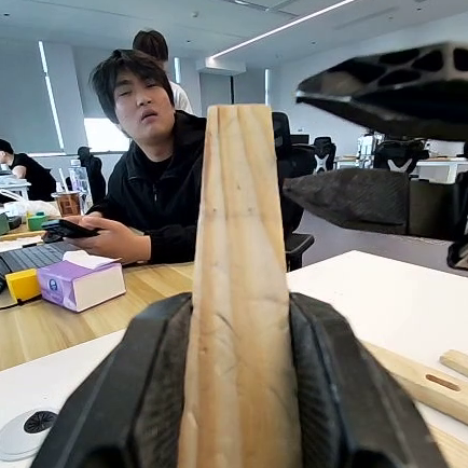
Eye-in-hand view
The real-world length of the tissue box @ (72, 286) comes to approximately 15 cm.
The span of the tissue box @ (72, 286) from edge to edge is 8 cm.
